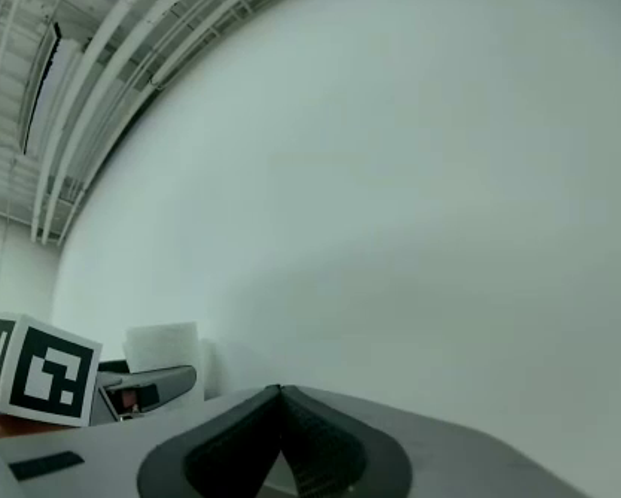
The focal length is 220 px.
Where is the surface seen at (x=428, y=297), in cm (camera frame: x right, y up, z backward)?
(10.0, -3.9, -17.9)

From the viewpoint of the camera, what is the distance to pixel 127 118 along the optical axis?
1.13 m

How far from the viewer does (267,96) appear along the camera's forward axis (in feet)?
1.35

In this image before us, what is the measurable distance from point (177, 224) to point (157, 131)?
28.39 inches

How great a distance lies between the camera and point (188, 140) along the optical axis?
21.27 inches

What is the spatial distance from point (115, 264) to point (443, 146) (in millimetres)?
843

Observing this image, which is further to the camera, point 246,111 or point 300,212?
point 246,111

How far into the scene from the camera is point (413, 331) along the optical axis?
17.5 centimetres

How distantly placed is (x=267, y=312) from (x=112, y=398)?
0.577ft

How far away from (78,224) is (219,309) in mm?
2527

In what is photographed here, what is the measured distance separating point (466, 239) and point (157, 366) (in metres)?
0.33

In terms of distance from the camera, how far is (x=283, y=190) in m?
0.30

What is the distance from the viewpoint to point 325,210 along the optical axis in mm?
254

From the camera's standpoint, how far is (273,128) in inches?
14.07

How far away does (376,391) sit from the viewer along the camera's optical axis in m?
0.17

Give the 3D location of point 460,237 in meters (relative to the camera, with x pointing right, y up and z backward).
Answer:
(0.131, 0.012, -0.182)

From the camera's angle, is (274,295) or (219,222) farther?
(219,222)

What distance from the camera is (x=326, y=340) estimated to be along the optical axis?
0.20 m

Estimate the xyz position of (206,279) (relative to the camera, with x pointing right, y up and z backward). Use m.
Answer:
(-0.156, -0.045, -0.312)

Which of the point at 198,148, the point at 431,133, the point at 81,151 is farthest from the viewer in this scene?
the point at 81,151

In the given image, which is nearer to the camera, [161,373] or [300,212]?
[161,373]

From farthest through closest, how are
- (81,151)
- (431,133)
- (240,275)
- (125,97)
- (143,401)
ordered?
(81,151) → (125,97) → (240,275) → (431,133) → (143,401)

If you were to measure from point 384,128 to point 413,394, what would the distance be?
10.86 inches
